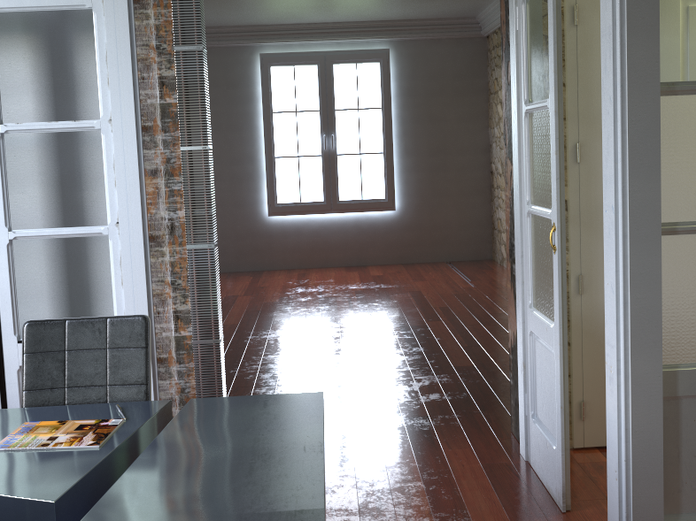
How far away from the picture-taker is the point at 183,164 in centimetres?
314

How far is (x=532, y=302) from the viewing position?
3435 millimetres

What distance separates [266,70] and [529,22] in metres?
6.55

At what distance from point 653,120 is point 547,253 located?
969 millimetres

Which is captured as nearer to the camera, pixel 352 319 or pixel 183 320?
pixel 183 320

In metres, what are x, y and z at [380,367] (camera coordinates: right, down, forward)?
(0.22, 0.71, 5.27)

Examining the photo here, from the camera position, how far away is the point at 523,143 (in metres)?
3.36

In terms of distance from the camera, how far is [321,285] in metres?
8.59

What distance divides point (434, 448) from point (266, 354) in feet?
7.14

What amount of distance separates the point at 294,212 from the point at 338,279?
126 centimetres

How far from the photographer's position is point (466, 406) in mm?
4417

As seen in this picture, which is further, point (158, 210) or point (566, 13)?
point (566, 13)

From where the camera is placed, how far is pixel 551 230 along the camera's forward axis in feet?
9.80

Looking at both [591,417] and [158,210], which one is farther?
[591,417]

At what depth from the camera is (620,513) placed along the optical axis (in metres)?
2.46

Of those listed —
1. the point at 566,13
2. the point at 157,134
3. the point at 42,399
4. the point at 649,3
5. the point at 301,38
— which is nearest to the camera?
the point at 649,3

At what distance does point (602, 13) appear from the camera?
2323 mm

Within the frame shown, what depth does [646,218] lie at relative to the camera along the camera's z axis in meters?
2.31

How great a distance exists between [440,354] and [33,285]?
2901 millimetres

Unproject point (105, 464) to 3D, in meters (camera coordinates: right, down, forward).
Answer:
(-0.65, 0.55, 2.13)

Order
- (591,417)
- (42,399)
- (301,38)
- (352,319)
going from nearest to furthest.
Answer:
(42,399)
(591,417)
(352,319)
(301,38)

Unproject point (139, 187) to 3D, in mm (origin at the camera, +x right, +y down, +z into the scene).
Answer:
(-846, -299, 3175)

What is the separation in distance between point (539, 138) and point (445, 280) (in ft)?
17.7
